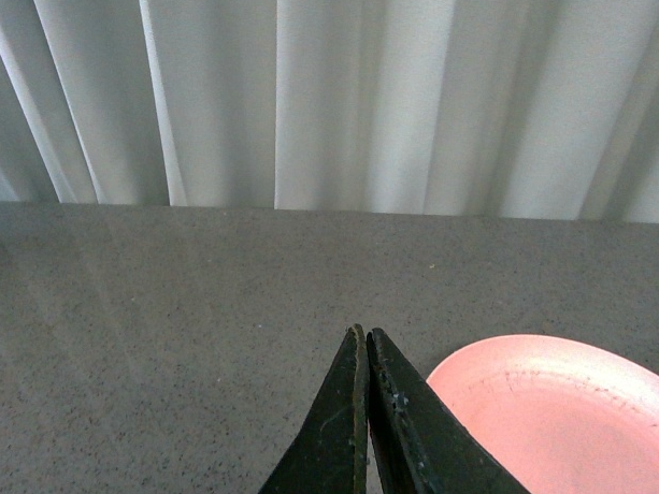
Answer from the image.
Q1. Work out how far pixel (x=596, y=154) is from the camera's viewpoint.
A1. 53.4 cm.

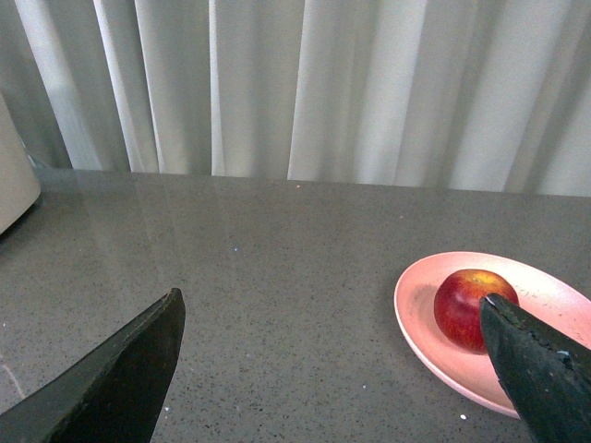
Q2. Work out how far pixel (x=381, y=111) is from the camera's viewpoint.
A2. 64.4 cm.

